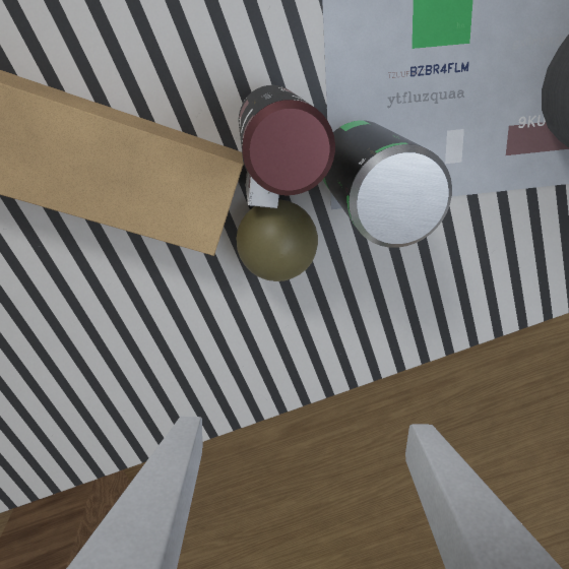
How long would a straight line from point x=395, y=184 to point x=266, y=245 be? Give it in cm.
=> 11.3
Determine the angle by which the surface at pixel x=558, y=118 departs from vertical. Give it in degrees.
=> 0
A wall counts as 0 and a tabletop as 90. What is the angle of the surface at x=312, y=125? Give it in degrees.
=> 90
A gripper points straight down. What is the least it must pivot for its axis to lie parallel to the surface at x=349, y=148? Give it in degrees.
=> 0
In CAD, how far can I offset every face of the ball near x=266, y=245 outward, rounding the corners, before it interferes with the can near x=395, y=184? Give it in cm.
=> 2.5
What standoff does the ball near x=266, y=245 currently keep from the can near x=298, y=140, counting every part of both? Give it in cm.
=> 3.1
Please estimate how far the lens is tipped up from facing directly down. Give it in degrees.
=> 26
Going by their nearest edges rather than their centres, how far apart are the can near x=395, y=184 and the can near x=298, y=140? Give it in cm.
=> 2.0
